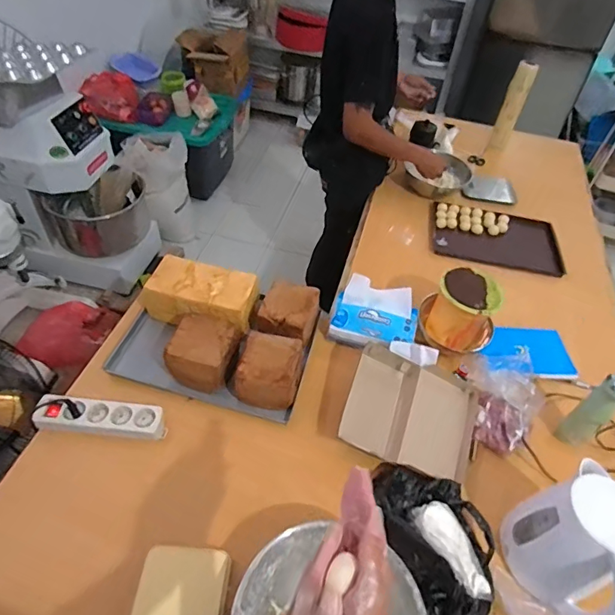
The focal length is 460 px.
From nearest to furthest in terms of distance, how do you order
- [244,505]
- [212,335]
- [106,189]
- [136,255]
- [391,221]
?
1. [244,505]
2. [212,335]
3. [391,221]
4. [106,189]
5. [136,255]

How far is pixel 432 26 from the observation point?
232.7 centimetres

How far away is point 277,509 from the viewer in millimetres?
802

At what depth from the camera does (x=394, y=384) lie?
3.041ft

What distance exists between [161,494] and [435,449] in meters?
0.519

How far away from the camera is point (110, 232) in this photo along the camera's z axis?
1.727 meters

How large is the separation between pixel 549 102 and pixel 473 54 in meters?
0.465

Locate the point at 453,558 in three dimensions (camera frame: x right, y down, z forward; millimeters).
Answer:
(223, 380, 724)

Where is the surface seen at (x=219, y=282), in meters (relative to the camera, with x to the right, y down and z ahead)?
(-0.193, -0.058, 1.005)

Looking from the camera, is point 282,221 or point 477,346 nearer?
point 477,346

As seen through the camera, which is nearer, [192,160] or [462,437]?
[462,437]

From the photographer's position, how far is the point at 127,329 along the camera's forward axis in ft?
3.289

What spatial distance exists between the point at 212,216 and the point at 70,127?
94.8 centimetres

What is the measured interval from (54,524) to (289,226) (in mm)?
1816

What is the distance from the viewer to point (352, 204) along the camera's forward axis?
1.495 metres

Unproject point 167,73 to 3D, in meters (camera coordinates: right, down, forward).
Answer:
(-0.691, -1.160, 2.199)

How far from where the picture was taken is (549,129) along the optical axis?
88.05 inches

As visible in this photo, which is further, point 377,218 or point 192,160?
point 192,160

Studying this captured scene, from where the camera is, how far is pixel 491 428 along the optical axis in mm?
894

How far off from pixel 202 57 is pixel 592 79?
1.878 m

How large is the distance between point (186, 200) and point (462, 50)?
5.377ft

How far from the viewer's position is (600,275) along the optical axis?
49.51 inches

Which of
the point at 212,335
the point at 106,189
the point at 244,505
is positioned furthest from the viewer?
the point at 106,189
